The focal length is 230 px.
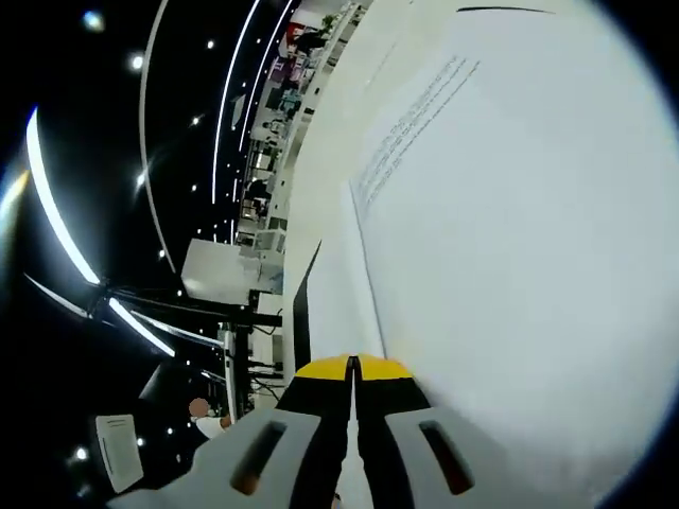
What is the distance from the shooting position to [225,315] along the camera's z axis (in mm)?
513

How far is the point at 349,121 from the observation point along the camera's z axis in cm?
27.7

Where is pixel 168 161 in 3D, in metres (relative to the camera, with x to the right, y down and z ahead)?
(-3.084, -1.672, 2.640)

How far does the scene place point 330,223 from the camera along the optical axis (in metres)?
0.274

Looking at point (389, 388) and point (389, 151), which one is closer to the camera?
point (389, 388)

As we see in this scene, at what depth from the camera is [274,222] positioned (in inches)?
119.14

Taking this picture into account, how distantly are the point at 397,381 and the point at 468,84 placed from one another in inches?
5.82

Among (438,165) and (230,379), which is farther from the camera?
(230,379)

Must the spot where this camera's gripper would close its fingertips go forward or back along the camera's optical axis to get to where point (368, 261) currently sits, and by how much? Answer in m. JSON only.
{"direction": "forward", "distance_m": 0.023}

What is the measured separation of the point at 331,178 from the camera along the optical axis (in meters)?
0.307

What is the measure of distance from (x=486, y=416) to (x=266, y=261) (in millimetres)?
3657

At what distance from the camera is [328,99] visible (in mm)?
516

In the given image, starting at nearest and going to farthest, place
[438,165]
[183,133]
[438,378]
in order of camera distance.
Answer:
[438,378], [438,165], [183,133]

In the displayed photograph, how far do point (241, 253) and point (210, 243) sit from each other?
52.00 inches

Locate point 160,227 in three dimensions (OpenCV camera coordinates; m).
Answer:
(-3.163, -0.534, 2.779)

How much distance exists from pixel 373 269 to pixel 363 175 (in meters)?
0.083

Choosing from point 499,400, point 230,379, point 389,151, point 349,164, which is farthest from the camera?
point 230,379

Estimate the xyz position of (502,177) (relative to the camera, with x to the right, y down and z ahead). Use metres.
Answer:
(0.056, -0.030, 0.063)

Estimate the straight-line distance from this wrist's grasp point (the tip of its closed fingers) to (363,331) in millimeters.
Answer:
23

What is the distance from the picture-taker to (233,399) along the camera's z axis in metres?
0.358

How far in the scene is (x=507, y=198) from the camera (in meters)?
0.062

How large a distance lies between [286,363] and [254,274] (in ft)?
12.833

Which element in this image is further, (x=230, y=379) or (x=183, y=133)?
(x=183, y=133)

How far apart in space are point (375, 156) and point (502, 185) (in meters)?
0.115

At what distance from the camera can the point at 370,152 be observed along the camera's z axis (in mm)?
167

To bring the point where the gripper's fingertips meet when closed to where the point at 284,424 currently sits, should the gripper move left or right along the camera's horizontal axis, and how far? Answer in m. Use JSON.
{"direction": "left", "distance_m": 0.022}

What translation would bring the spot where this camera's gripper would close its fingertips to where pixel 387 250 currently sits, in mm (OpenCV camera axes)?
(19, -67, 3)
